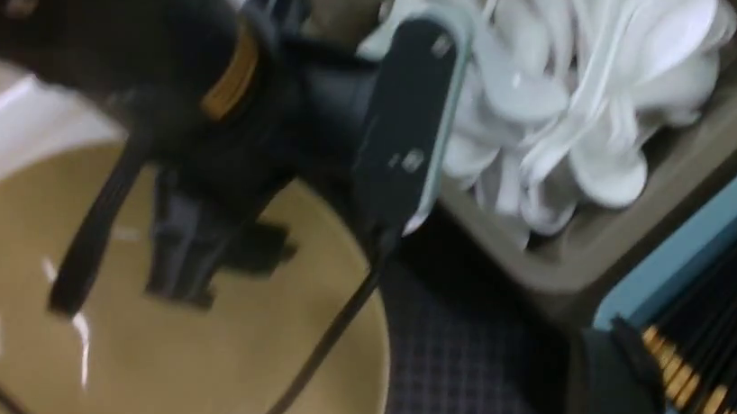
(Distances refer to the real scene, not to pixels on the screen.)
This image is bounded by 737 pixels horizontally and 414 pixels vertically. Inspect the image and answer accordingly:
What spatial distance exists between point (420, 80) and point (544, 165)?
0.570ft

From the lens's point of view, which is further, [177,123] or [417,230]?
[417,230]

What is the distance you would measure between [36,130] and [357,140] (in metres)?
0.150

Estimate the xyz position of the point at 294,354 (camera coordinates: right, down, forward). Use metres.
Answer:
(-0.039, 0.077, 0.437)

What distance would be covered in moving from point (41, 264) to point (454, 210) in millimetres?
212

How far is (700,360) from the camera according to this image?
477 millimetres

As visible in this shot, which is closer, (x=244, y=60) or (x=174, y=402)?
(x=244, y=60)

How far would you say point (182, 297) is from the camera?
0.316 m

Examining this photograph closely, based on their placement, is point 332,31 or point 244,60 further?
point 332,31

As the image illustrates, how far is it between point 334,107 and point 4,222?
21.2 centimetres

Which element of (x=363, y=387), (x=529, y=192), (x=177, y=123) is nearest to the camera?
(x=177, y=123)

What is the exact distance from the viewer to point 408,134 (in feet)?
0.890

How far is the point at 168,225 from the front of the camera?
0.312 metres

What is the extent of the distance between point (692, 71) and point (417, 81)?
269mm

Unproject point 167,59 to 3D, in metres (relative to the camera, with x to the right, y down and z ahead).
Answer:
(-0.056, -0.041, 0.231)

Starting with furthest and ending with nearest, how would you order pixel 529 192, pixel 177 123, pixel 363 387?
pixel 529 192, pixel 363 387, pixel 177 123

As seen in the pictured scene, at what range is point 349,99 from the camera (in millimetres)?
286

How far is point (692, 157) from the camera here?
42.8 cm

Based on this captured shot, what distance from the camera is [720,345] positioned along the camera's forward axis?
48.1cm

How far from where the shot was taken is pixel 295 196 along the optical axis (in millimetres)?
410

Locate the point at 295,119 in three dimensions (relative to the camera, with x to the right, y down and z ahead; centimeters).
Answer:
(-2.6, -3.1, 29.0)

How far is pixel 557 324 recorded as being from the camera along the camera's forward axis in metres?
0.479

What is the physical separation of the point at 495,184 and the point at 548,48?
0.089 m
